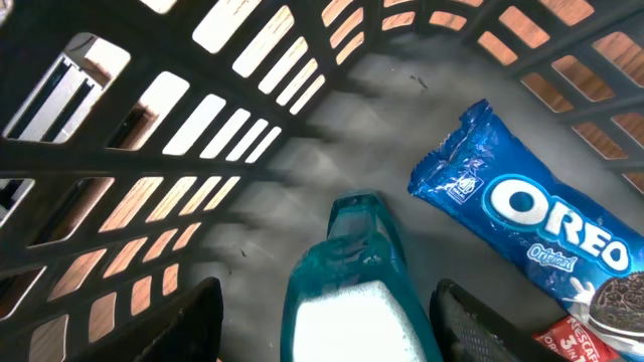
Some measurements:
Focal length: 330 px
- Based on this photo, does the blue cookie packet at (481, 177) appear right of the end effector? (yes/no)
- Yes
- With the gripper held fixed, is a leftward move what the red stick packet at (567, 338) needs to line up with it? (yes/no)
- Yes
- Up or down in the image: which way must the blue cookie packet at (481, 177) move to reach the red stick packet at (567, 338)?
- Down
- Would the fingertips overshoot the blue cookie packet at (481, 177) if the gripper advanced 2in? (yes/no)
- No
